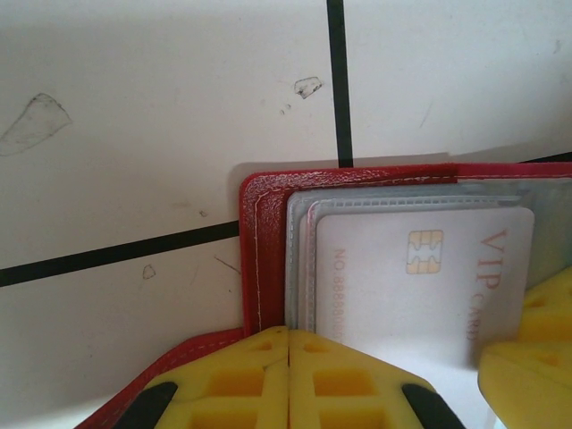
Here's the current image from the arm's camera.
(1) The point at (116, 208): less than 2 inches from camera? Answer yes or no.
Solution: No.
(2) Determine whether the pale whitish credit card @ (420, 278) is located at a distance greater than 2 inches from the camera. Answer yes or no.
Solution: Yes.
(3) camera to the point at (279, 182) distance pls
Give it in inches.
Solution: 3.3
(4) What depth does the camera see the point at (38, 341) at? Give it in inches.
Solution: 3.2
